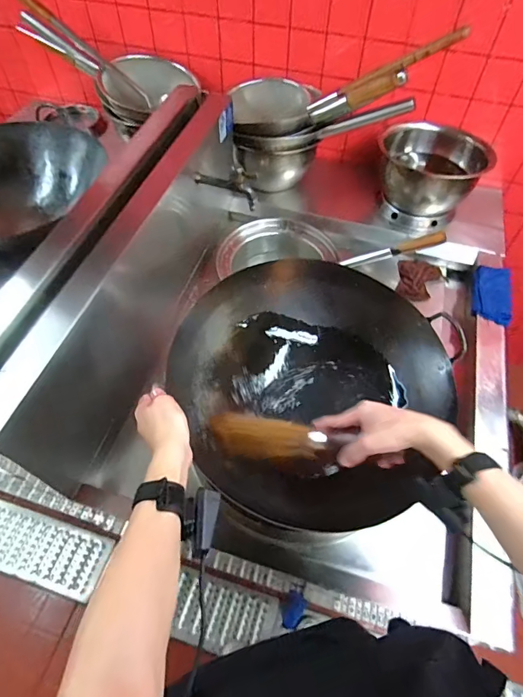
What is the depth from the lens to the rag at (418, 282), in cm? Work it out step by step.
Edge pixels: (399, 276), (442, 276)
Real size parallel to the image plane ≈ 11.4 cm
Size in the image = 442 − 399 = 43 px
Focal length ≈ 420 px
Depth = focal length × real size / size in the image = 420 × 11.4 / 43 = 111.3 cm
